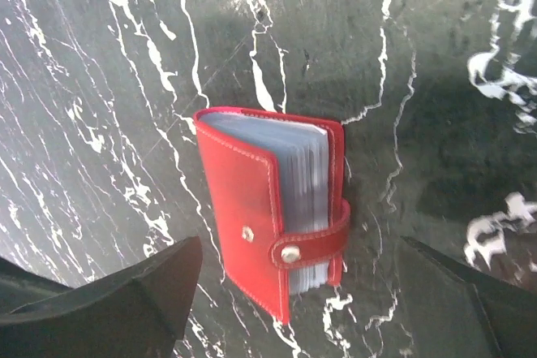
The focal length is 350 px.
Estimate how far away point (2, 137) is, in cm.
37.4
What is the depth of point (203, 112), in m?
0.19
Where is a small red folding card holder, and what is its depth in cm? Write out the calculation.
Position in the image: (262, 251)
Edge pixels: (268, 112), (283, 322)
Size in the image = √((283 − 268)² + (322 − 112)²) = 211 px
Actual size ≈ 11.2 cm
Depth = focal length × actual size / size in the image = 350 × 11.2 / 211 = 18.6 cm
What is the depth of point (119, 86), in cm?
23.0
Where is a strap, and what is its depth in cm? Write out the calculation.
Position in the image: (300, 251)
Edge pixels: (275, 265), (349, 222)
Size in the image = √((349 − 275)² + (265 − 222)²) = 86 px
Actual size ≈ 4.1 cm
Depth = focal length × actual size / size in the image = 350 × 4.1 / 86 = 16.7 cm
